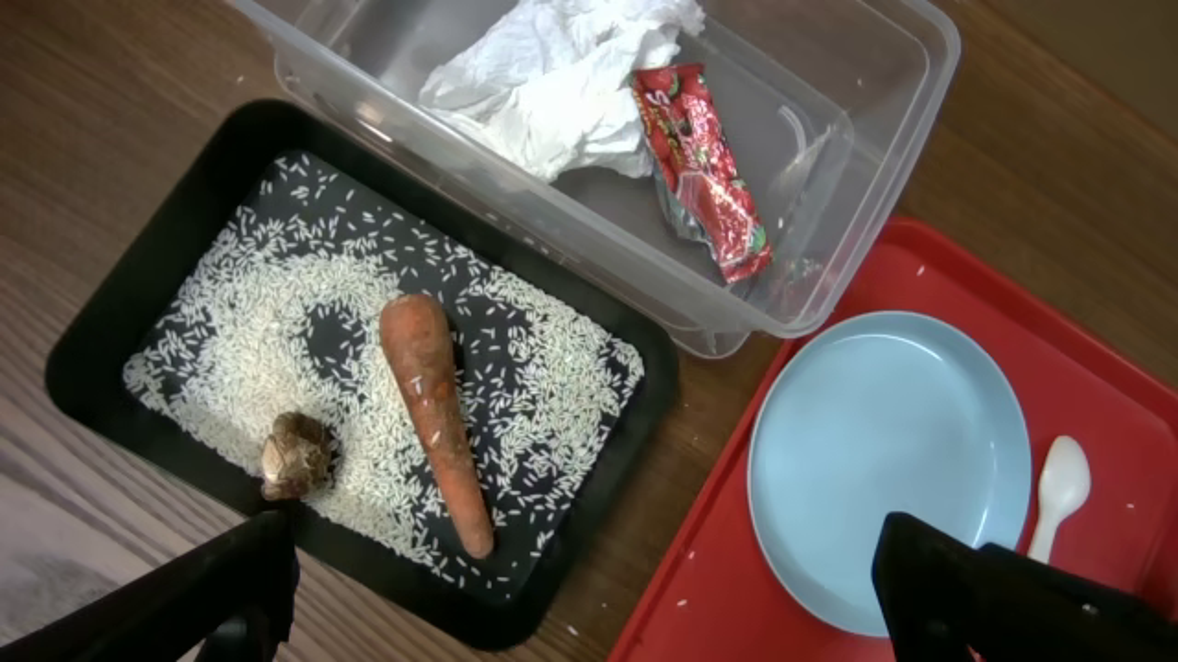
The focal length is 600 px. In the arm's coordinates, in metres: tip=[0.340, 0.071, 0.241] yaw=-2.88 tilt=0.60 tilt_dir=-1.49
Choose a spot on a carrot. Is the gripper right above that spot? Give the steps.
Carrot: at (415, 331)
Going straight down, the gripper lands at: (533, 450)
Error right in the picture ≈ -0.063 m
Error up in the picture ≈ 0.061 m
Picture right, in the arm's axes = (cos(yaw), sin(yaw)) = (cos(-2.88), sin(-2.88)) = (-0.966, -0.259)
Picture up, in the arm's axes = (-sin(yaw), cos(yaw)) = (0.259, -0.966)
Move = error right · picture right + error up · picture up = -0.063 · (-0.966, -0.259) + 0.061 · (0.259, -0.966) = (0.077, -0.043) m
New position = tip + move = (0.340, 0.071) + (0.077, -0.043) = (0.417, 0.028) m
Length of the move = √(0.077² + (-0.043)²) = 0.088 m
Lined up (within 0.02 m)? 0.088 ≥ 0.02, so no
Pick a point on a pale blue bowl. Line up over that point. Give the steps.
Pale blue bowl: at (889, 433)
Going straight down, the gripper lands at: (533, 450)
Error right in the picture ≈ 0.218 m
Error up in the picture ≈ 0.011 m
Picture right, in the arm's axes = (cos(yaw), sin(yaw)) = (cos(-2.88), sin(-2.88)) = (-0.966, -0.259)
Picture up, in the arm's axes = (-sin(yaw), cos(yaw)) = (0.259, -0.966)
Move = error right · picture right + error up · picture up = 0.218 · (-0.966, -0.259) + 0.011 · (0.259, -0.966) = (-0.208, -0.067) m
New position = tip + move = (0.340, 0.071) + (-0.208, -0.067) = (0.132, 0.004) m
Length of the move = √((-0.208)² + (-0.067)²) = 0.219 m
Already lined up (within 0.02 m)? 0.219 ≥ 0.02, so no
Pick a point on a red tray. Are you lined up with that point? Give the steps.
Red tray: at (718, 613)
Going straight down, the gripper lands at: (533, 450)
Error right in the picture ≈ 0.109 m
Error up in the picture ≈ -0.093 m
Picture right, in the arm's axes = (cos(yaw), sin(yaw)) = (cos(-2.88), sin(-2.88)) = (-0.966, -0.259)
Picture up, in the arm's axes = (-sin(yaw), cos(yaw)) = (0.259, -0.966)
Move = error right · picture right + error up · picture up = 0.109 · (-0.966, -0.259) + (-0.093) · (0.259, -0.966) = (-0.129, 0.062) m
New position = tip + move = (0.340, 0.071) + (-0.129, 0.062) = (0.211, 0.133) m
Length of the move = √((-0.129)² + 0.062²) = 0.143 m
Lined up (within 0.02 m)? 0.143 ≥ 0.02, so no
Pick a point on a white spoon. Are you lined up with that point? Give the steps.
White spoon: at (1064, 479)
Going straight down, the gripper lands at: (533, 450)
Error right in the picture ≈ 0.333 m
Error up in the picture ≈ -0.018 m
Picture right, in the arm's axes = (cos(yaw), sin(yaw)) = (cos(-2.88), sin(-2.88)) = (-0.966, -0.259)
Picture up, in the arm's axes = (-sin(yaw), cos(yaw)) = (0.259, -0.966)
Move = error right · picture right + error up · picture up = 0.333 · (-0.966, -0.259) + (-0.018) · (0.259, -0.966) = (-0.326, -0.069) m
New position = tip + move = (0.340, 0.071) + (-0.326, -0.069) = (0.014, 0.002) m
Length of the move = √((-0.326)² + (-0.069)²) = 0.333 m
Lined up (within 0.02 m)? 0.333 ≥ 0.02, so no
